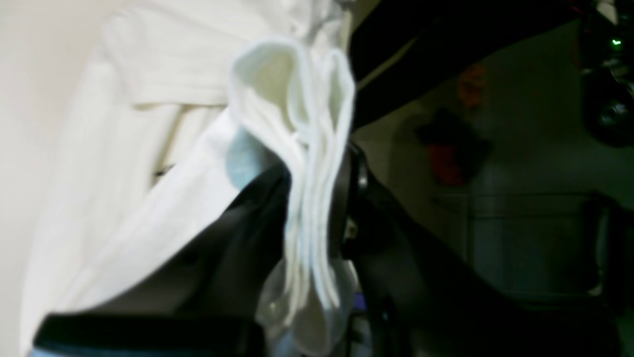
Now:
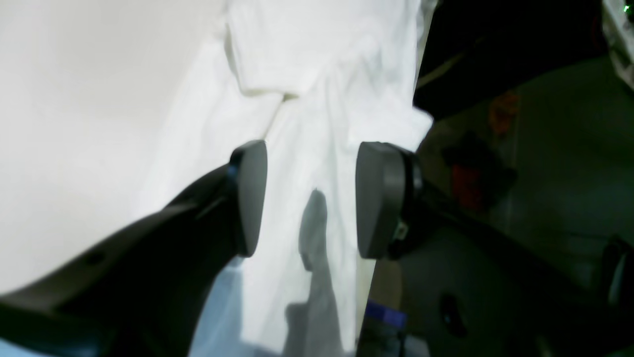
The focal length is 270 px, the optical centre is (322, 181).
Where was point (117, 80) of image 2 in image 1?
out of view
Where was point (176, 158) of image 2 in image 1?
[69, 187]
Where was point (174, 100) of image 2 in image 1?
[61, 127]
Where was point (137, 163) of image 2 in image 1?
[25, 199]
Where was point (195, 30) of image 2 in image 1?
[78, 52]
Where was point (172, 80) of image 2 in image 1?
[56, 107]
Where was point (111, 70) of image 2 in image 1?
out of view
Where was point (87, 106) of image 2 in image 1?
out of view
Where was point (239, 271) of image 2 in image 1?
hidden
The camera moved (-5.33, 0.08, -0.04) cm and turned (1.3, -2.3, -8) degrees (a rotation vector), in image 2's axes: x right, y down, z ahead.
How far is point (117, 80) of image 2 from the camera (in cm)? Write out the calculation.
Match in image 1: out of view, so can't triangulate
Estimated depth ≈ 15.4 cm
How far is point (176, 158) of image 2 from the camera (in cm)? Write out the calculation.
Match in image 1: (69, 187)
Lens distortion: small
Corrected for the turn = (69, 187) rotated by (-1.3, 2.3, 8) degrees = (90, 160)
Shift in x = 90 − 176 = -86 px
Pixels from centre = 90 − 322 = -232 px
Depth = (focal length × move right − pixels from centre × move ahead) ÷ shift = (270 × (-5.33) − (-232) × (-0.04)) ÷ (-86) = (-1439.1 − 9.28) ÷ (-86) = -1448.38 ÷ (-86) = 16.8 cm
